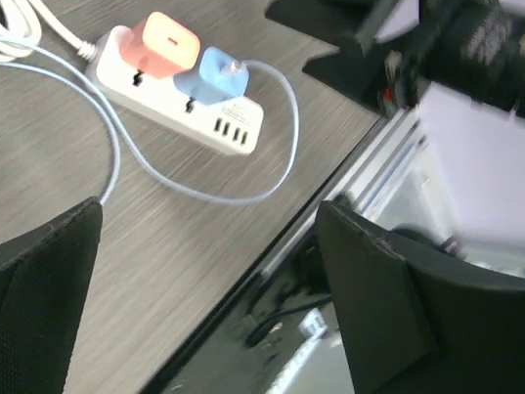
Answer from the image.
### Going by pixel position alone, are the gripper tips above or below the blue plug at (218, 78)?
below

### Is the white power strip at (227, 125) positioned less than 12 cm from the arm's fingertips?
nope

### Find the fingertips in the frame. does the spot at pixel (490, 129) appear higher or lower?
higher

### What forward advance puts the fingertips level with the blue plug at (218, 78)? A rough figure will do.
approximately 15 cm

